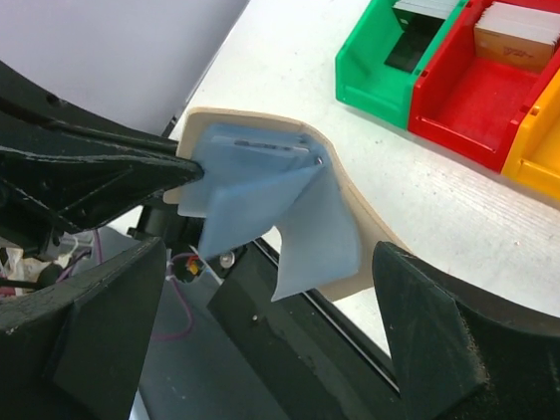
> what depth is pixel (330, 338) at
52.4 cm
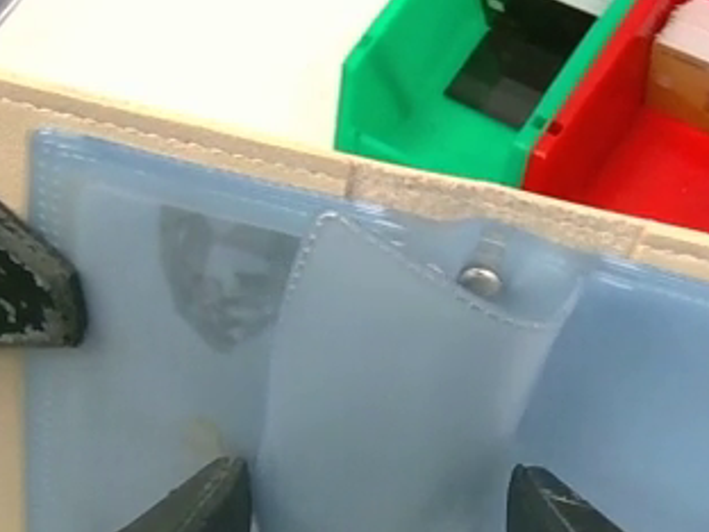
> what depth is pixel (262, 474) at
14.4 cm
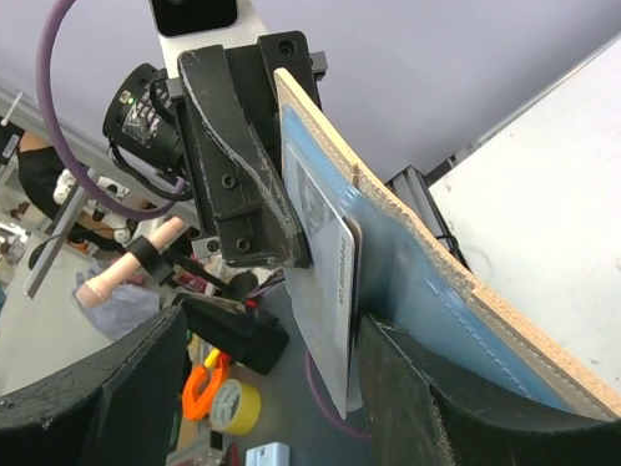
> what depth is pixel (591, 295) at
52.9 cm
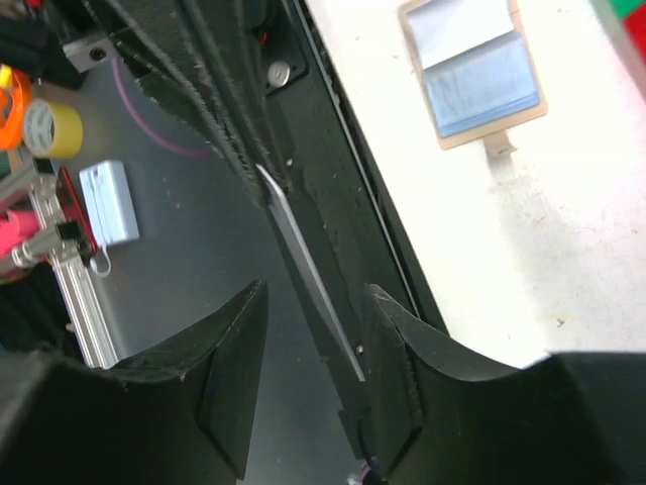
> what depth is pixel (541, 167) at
38.1 cm
